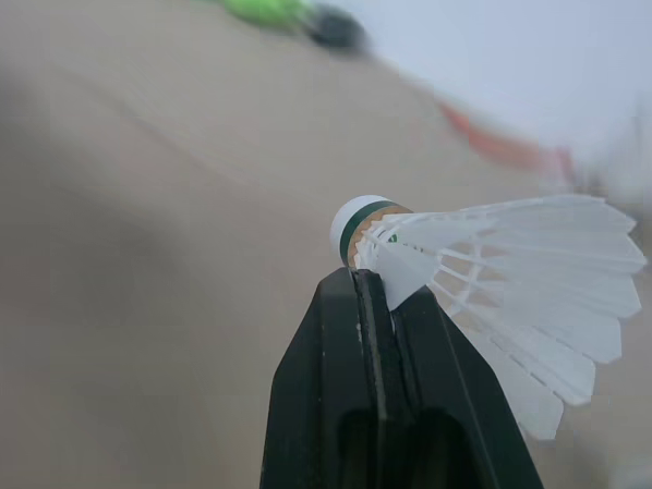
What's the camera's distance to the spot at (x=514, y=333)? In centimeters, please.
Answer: 11.5
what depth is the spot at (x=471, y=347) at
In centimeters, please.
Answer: 6.6
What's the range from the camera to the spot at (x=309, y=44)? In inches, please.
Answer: 20.3
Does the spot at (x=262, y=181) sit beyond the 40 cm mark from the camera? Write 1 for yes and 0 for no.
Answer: 0
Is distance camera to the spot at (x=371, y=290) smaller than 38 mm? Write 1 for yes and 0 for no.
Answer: 0
